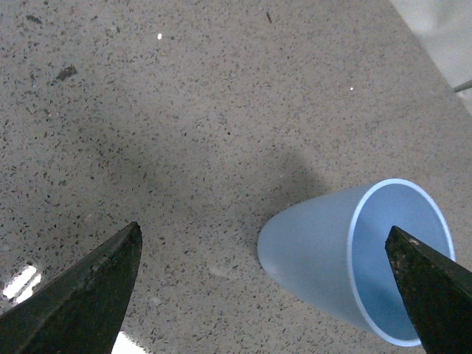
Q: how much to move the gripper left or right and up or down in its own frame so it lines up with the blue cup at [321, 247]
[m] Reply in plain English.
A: It's 0.031 m to the right and 0.031 m down.
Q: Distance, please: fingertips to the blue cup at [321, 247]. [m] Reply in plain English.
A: About 0.052 m.
